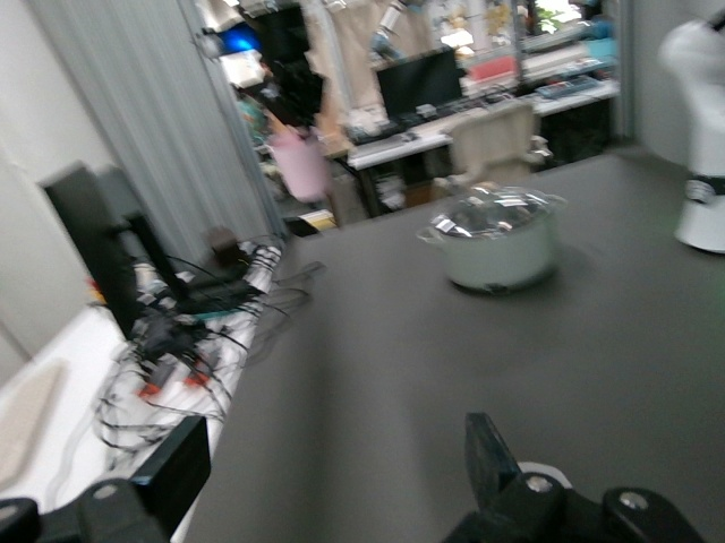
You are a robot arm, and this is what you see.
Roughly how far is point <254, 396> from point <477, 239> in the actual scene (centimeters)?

51.4

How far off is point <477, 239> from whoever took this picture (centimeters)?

83.6

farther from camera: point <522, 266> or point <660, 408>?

point <522, 266>

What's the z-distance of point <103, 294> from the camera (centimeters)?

79.4

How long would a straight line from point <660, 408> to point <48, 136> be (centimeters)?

254.8

